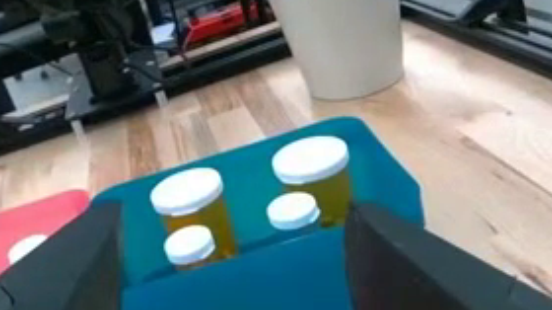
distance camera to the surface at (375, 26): 60.6 cm.
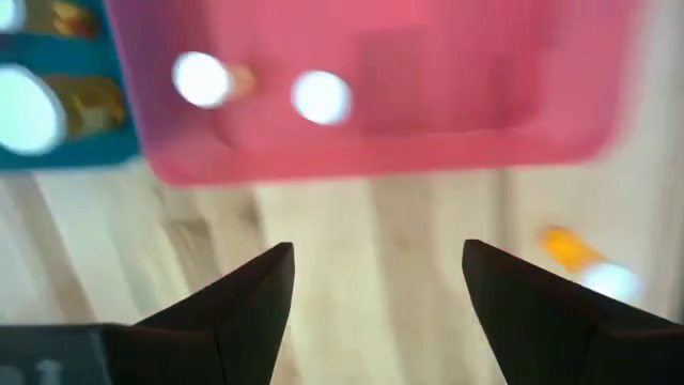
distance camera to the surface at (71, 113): 19.3 cm.
